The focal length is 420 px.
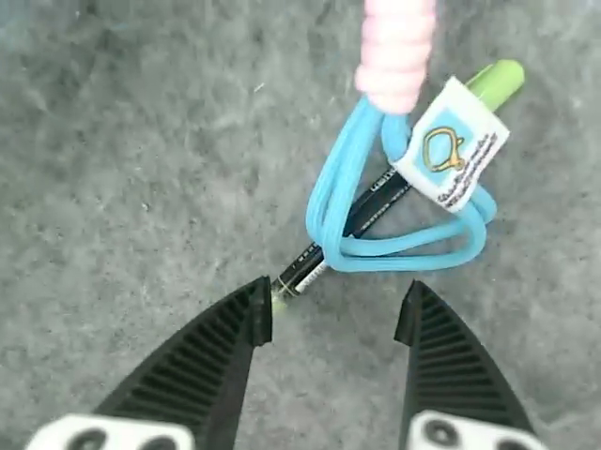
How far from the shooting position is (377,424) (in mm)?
168

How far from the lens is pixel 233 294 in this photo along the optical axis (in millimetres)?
122

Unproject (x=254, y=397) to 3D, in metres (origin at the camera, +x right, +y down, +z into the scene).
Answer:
(-0.021, 0.067, 0.164)

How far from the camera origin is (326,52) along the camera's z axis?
0.151 m

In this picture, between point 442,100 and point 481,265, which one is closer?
point 442,100

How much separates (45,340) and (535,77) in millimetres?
206

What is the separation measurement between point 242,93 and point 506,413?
4.92 inches

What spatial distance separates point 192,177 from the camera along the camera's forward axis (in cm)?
15.4

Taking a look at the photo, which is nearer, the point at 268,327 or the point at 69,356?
the point at 268,327

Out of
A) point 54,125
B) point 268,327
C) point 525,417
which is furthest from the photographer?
point 54,125

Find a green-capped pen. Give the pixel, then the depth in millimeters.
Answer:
(376,201), 156 millimeters

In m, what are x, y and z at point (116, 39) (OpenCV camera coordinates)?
(-0.067, -0.064, 0.147)

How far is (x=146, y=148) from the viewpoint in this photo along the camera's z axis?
0.152 metres

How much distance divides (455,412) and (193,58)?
13.5cm

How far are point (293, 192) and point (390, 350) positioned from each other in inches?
2.84

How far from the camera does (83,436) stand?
70 mm

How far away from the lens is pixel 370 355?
166 mm

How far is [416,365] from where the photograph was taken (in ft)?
0.315
